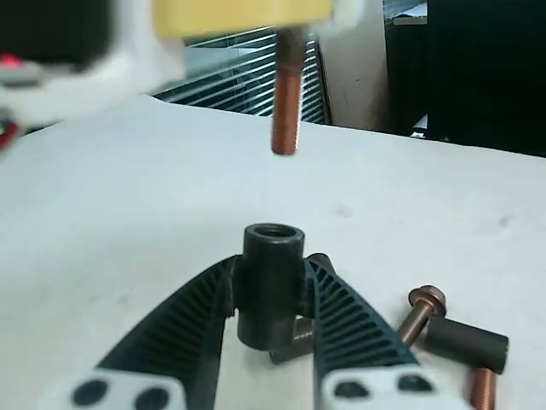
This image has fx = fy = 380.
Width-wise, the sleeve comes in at 22 millimetres.
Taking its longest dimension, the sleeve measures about 40 millimetres.
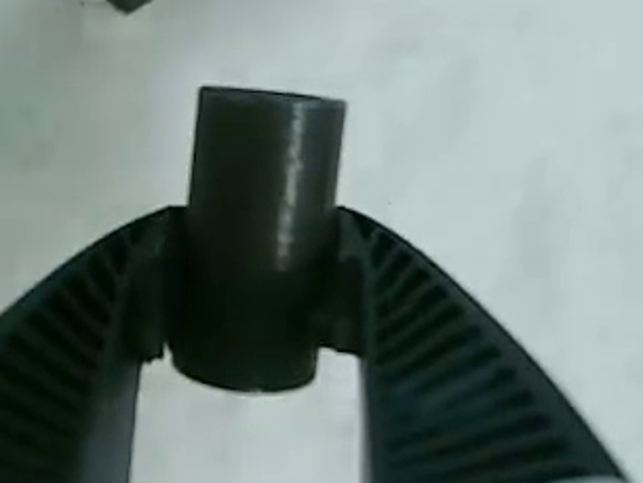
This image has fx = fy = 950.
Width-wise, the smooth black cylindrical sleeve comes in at 19 millimetres.
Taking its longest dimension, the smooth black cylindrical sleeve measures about 38 millimetres.
